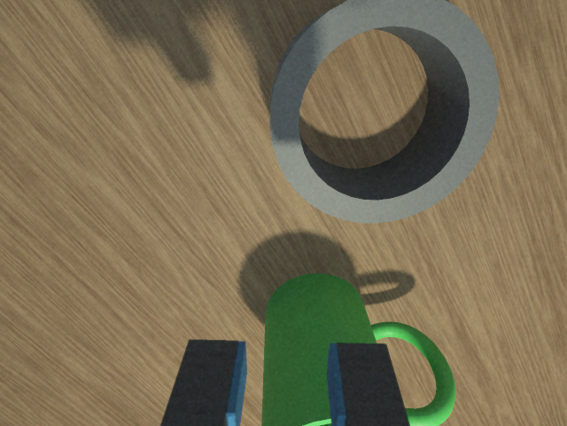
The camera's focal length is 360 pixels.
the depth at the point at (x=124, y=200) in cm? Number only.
22.7

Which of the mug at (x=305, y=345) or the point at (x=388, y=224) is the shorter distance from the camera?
mug at (x=305, y=345)

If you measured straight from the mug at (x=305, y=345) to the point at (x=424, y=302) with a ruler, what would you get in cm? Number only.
11.6

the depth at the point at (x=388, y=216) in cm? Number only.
18.2

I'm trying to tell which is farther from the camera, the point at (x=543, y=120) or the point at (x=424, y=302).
point at (x=424, y=302)

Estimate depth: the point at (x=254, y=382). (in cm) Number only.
29.9

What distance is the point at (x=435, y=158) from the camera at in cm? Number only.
18.2

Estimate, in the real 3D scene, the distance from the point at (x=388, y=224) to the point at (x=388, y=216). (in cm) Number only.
5.9

